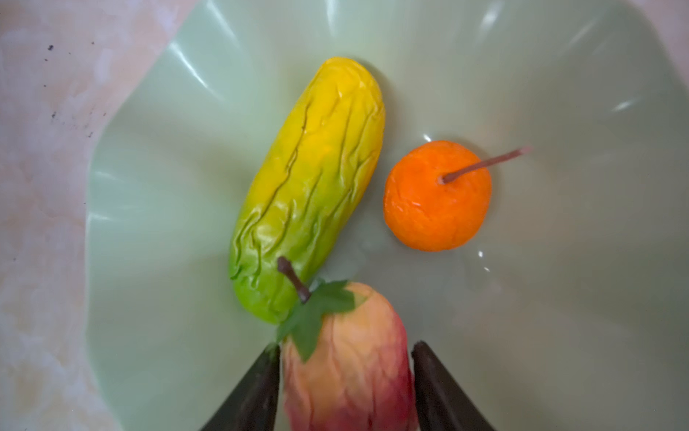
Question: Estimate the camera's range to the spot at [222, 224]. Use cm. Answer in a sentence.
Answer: From where the picture was taken, the spot at [222, 224] is about 13.2 cm away.

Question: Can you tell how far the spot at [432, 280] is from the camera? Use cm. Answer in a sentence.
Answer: The distance from the camera to the spot at [432, 280] is 13.7 cm.

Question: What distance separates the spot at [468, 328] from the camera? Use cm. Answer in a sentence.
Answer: The camera sees the spot at [468, 328] at a depth of 13.0 cm.

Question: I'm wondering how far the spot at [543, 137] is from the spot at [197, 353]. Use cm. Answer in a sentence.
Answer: distance from the spot at [197, 353] to the spot at [543, 137] is roughly 17.6 cm

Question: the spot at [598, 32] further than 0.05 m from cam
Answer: Yep

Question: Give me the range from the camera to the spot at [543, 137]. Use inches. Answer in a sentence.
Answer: The camera sees the spot at [543, 137] at a depth of 4.1 in.

